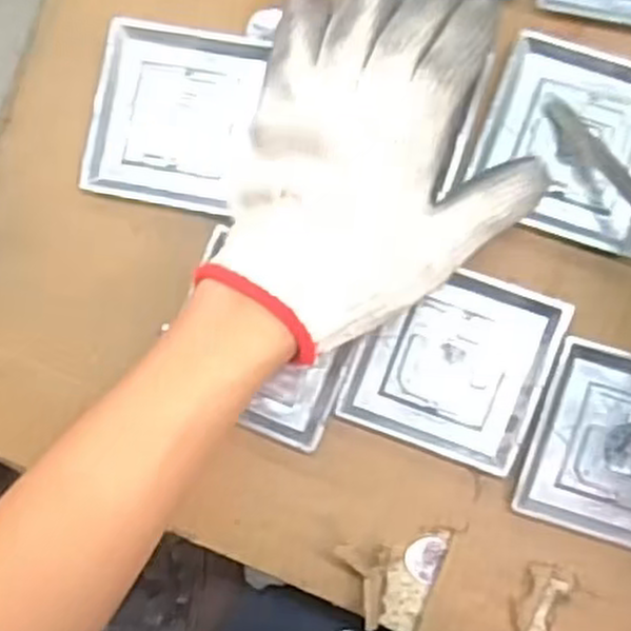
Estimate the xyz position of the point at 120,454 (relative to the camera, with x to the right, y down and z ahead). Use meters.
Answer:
(-0.080, 0.057, 0.325)

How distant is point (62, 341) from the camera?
1.395 ft

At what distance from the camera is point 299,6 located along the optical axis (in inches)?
16.67

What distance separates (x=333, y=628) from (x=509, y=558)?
0.117 meters

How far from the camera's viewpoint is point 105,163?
17.09 inches

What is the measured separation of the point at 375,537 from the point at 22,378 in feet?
0.668

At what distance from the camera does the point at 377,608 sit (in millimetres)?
403

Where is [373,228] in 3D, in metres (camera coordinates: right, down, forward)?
(0.023, -0.037, 0.370)

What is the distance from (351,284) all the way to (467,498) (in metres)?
0.133

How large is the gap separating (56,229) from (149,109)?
3.14 inches

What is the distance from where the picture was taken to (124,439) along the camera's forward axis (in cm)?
32.8

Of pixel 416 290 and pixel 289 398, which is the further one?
pixel 289 398

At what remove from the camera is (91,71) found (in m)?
0.436

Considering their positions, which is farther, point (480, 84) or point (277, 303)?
point (480, 84)

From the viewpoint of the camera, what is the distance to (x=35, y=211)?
43.1 cm

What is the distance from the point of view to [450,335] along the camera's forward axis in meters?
0.426

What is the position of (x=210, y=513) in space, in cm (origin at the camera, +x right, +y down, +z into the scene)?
(-5.6, 10.4, 41.8)

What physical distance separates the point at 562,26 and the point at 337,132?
0.462ft

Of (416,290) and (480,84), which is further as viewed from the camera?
(480,84)

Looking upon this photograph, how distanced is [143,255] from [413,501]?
189 millimetres

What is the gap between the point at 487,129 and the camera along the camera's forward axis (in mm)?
434
